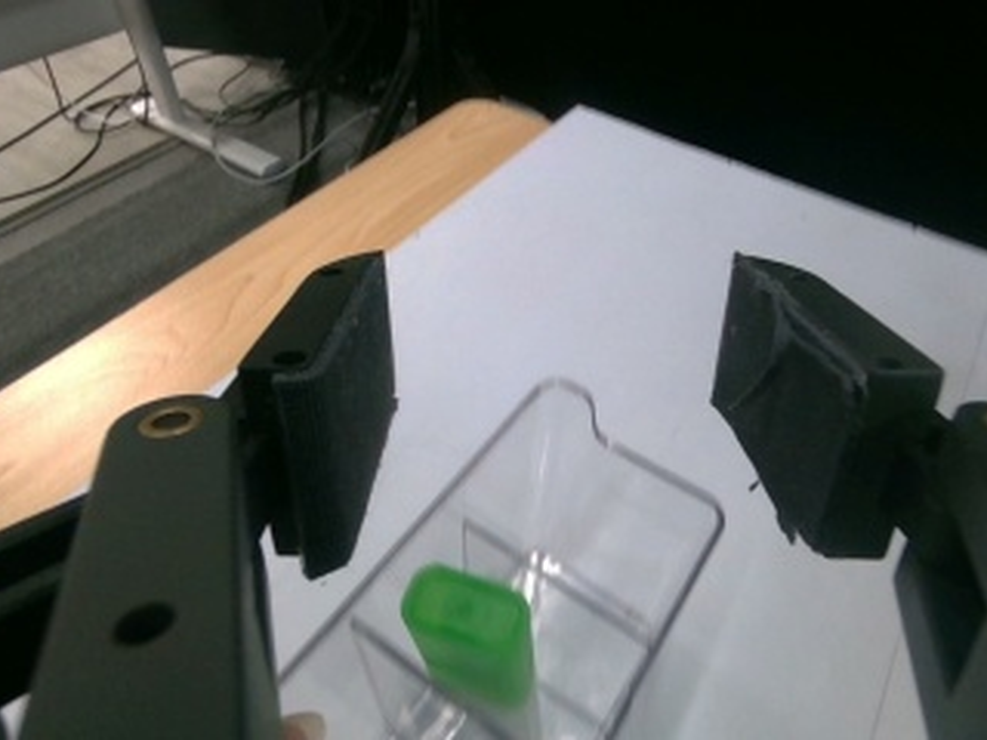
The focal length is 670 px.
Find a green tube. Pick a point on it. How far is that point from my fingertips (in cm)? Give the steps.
Where the fingertips would meet: at (541, 341), depth ≈ 10.8 cm
Green tube: at (473, 630), depth ≈ 12.9 cm
Ahead = object depth − fingertip depth = 12.9 − 10.8 = 2.1 cm
Right of the fingertips ≈ -1.2 cm
Down from the fingertips ≈ 5.5 cm
Straight-line distance = √(ahead² + right² + down²) = √(2.1² + (-1.2)² + 5.5²) = 6.0 cm
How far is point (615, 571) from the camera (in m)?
0.225
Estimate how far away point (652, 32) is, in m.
1.107
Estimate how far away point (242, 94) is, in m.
1.905
